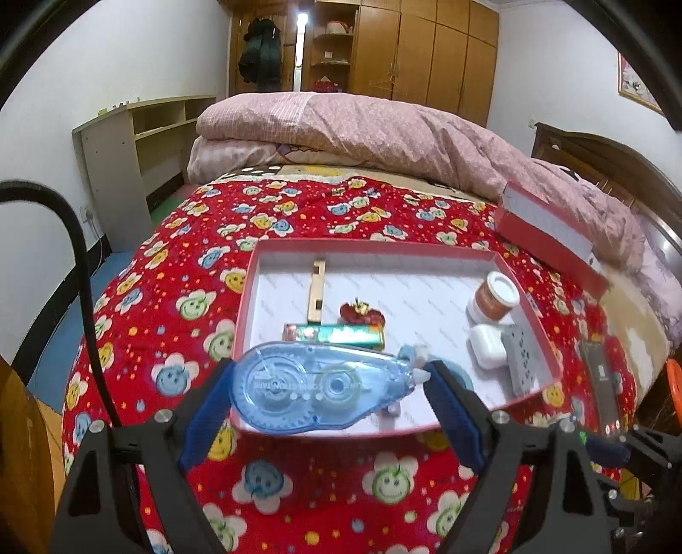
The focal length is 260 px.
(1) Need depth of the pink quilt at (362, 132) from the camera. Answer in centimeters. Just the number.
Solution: 60.5
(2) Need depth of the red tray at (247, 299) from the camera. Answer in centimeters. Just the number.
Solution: 20.4
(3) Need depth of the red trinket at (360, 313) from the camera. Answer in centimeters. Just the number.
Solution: 21.4
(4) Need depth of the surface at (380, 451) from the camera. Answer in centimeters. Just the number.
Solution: 15.4
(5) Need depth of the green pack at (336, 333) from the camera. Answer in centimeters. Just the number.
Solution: 20.2
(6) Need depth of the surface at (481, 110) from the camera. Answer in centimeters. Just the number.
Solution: 208.8
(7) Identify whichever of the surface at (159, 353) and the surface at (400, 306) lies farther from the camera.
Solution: surface at (400, 306)
